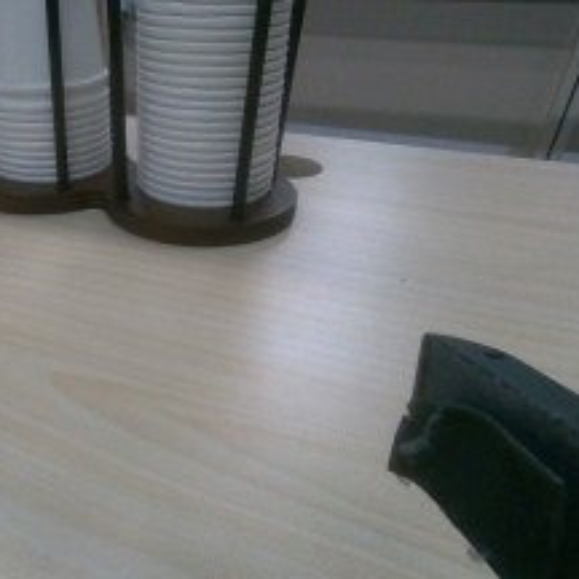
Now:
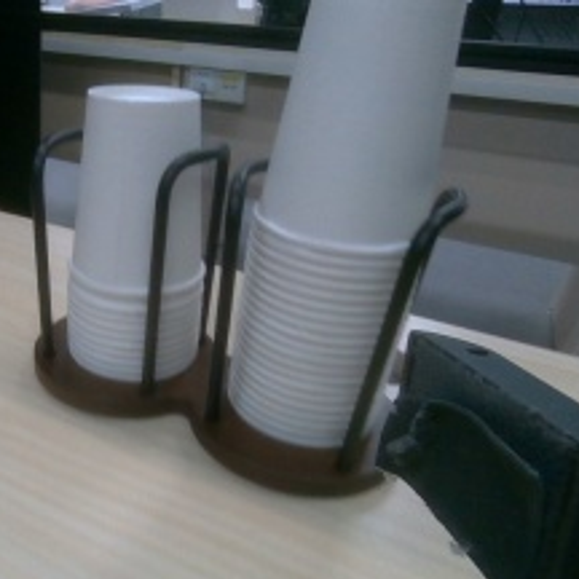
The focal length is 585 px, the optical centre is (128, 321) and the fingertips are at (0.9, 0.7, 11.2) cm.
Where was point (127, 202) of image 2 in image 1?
[22, 4]
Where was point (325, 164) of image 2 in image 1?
out of view
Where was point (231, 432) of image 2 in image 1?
[140, 207]
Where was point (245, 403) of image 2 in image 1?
[148, 178]
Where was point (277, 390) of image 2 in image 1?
[172, 155]
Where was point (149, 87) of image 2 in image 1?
out of view
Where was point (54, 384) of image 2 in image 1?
out of view
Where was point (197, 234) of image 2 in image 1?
[95, 39]
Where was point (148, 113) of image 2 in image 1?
out of view
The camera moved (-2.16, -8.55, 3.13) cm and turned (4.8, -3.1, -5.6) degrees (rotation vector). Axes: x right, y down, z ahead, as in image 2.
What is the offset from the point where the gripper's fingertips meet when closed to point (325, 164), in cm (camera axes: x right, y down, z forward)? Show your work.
Match in image 1: out of view, so can't triangulate
Depth by eye ~ 21.9 cm
Right of the camera = (x - centre x) * depth / focal length = (325 - 128) * 21.9 / 585 = 7.4 cm
Down from the camera = (y - centre y) * depth / focal length = (164 - 321) * 21.9 / 585 = -5.9 cm
Offset = (right, down, depth) - fingertips = (7.4, -5.9, 21.9) - (0.9, 0.7, 11.2) = (6.5, -6.6, 10.7) cm
Between the fingers? no
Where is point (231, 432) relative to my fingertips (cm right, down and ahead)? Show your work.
Match in image 1: (140, 207)
Lens distortion: small
With the camera's turn undone = (140, 207) rotated by (-4.8, 3.1, 5.6) degrees = (180, 260)
Disparity in y = 260 - 432 = -172 px
Pixels from centre = 260 - 321 = -61 px
Depth = (focal length * move down - pixels from centre * move ahead) / disparity = (585 * (-8.55) - (-61) * 3.13) / (-172) = (-5001.75 - (-190.93)) / (-172) = -4810.82 / (-172) = 28.0 cm
Right of the camera = (x - centre x) * depth / focal length = (231 - 128) * 28.0 / 585 = 4.9 cm
Down from the camera = (y - centre y) * depth / focal length = (432 - 321) * 28.0 / 585 = 5.3 cm
Offset = (right, down, depth) - fingertips = (4.9, 5.3, 28.0) - (0.9, 0.7, 11.2) = (4.0, 4.6, 16.8) cm
Between the fingers? no
